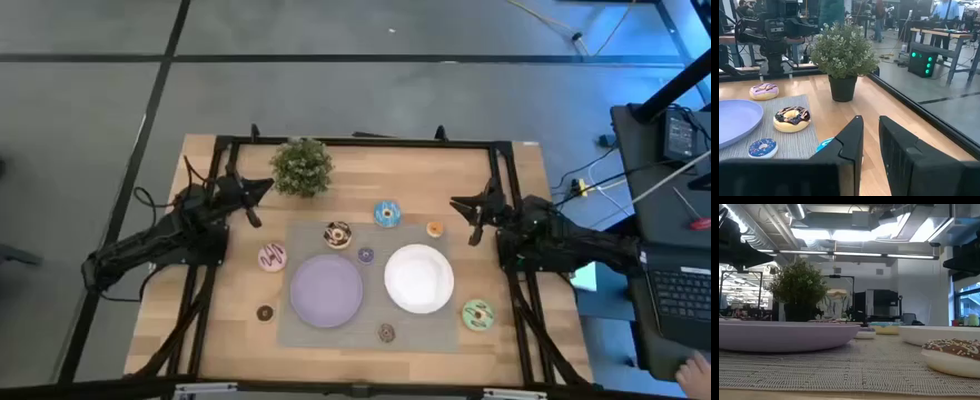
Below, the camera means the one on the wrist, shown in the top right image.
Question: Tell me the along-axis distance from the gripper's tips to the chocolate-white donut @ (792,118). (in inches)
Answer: 9.9 inches

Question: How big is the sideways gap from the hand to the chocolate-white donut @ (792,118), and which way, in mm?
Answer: 145 millimeters left

